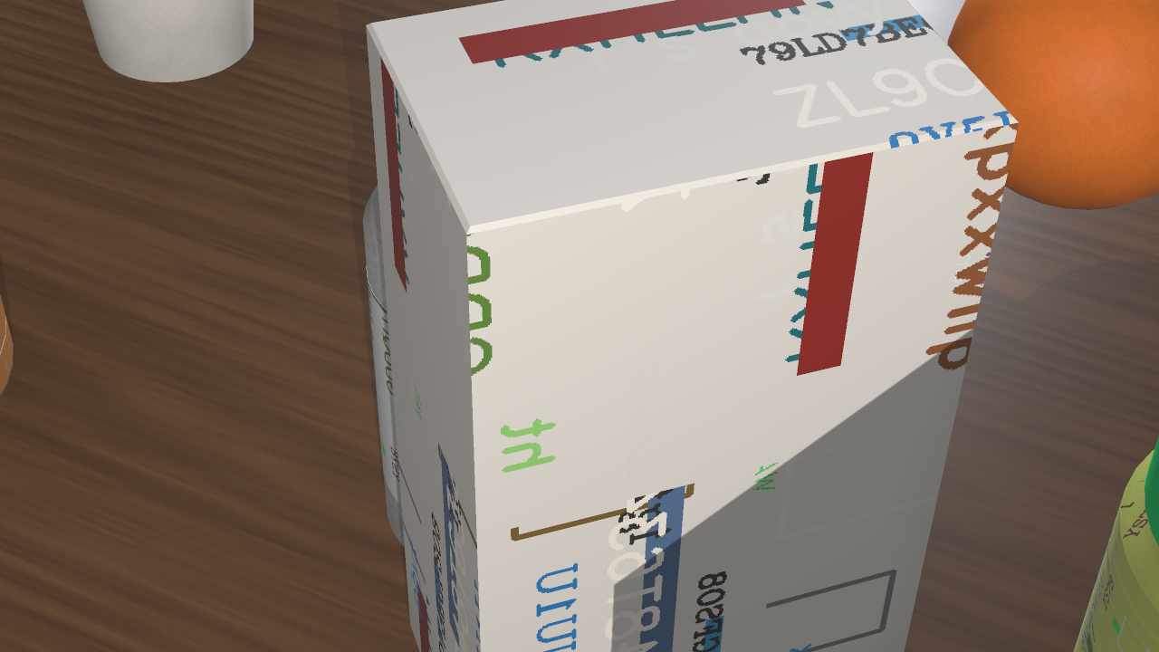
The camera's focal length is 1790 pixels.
Does point <1107, 506> or point <616, 67> sit farther from the camera?
Farther: point <1107, 506>
Does point <796, 28> or point <1121, 187> sit farther from the camera?
Farther: point <1121, 187>
Give me the range from the camera to point <1154, 633>.
It's about 11.9 inches away.
If I'm looking through this camera, how far away is point <763, 410>?
It's about 12.4 inches away.
Give me the depth of point <978, 288>.
Somewhere near 12.3 inches.
